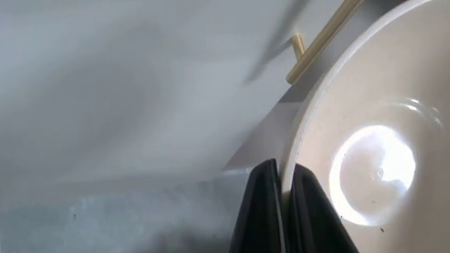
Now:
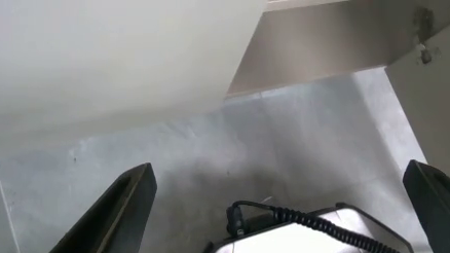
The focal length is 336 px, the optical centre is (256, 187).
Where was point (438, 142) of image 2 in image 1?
hidden
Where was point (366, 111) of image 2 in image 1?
hidden
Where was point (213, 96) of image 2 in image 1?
[214, 168]
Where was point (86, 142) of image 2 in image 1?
[88, 201]
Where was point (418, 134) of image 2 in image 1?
hidden
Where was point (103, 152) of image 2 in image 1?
[102, 211]
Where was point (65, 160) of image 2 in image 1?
[65, 217]
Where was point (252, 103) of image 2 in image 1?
[238, 177]
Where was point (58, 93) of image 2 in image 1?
[103, 155]
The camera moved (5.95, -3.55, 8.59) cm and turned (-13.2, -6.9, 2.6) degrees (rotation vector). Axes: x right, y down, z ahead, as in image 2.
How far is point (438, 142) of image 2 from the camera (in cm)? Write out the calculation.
Match in image 1: hidden, so can't triangulate
Depth ≈ 65.1 cm
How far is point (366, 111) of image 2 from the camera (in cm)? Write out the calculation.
Match in image 1: hidden, so can't triangulate
Depth ≈ 81.2 cm
